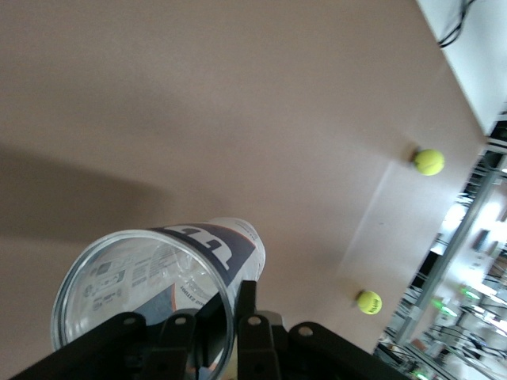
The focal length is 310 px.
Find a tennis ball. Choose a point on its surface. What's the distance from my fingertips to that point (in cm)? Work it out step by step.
Where the fingertips would meet: at (236, 309), depth ~ 16.4 cm
Tennis ball: at (428, 161), depth ~ 77.3 cm
Forward = object depth - fingertip depth = 77.3 - 16.4 = 60.9 cm
Right of the fingertips ~ 44.9 cm
Down from the fingertips ~ -14.2 cm
Distance = sqrt(forward**2 + right**2 + down**2) = sqrt(60.9**2 + 44.9**2 + (-14.2)**2) = 77.0 cm
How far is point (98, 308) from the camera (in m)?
0.181
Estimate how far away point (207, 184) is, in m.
0.390
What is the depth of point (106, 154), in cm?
29.3
